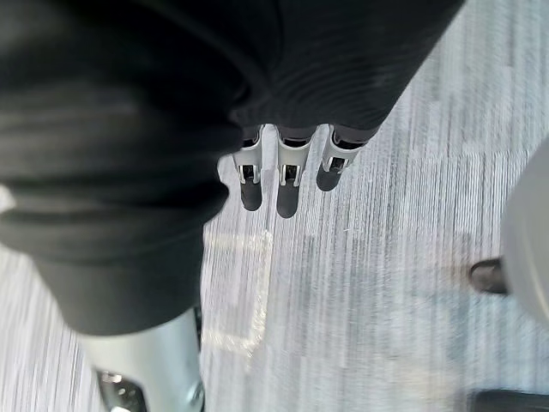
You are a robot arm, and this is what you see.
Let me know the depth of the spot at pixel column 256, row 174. approx. 151 mm
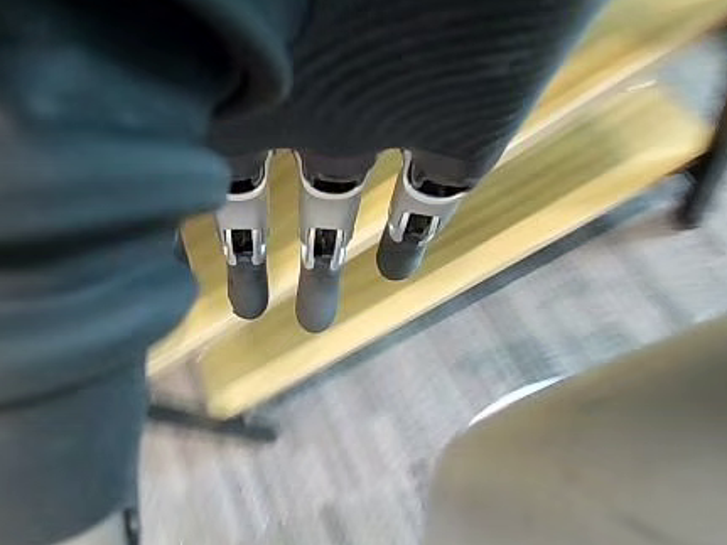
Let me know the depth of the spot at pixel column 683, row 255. approx. 579 mm
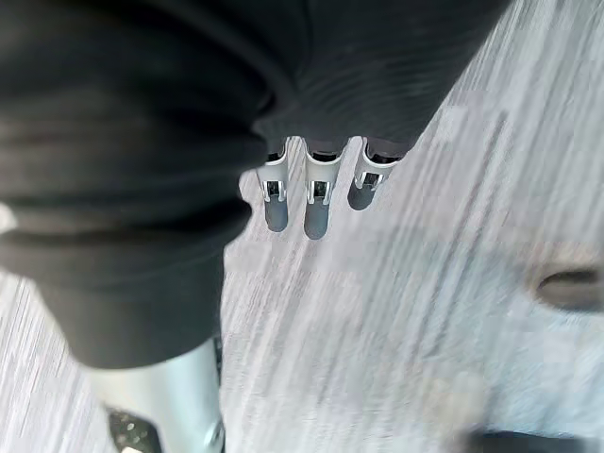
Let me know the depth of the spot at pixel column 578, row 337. approx. 413 mm
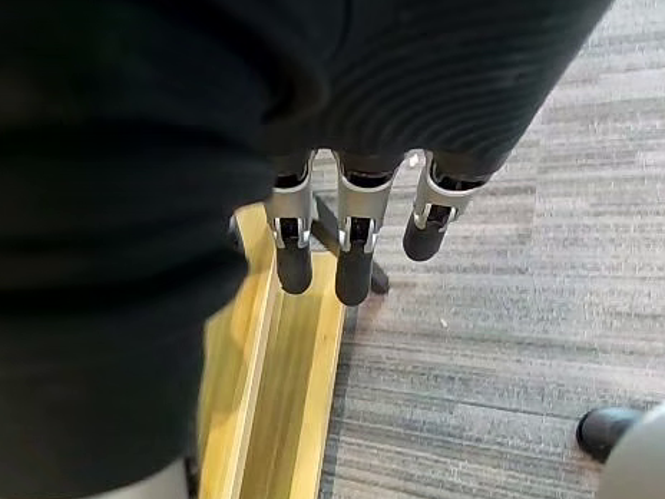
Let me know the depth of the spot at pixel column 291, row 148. approx. 78 mm
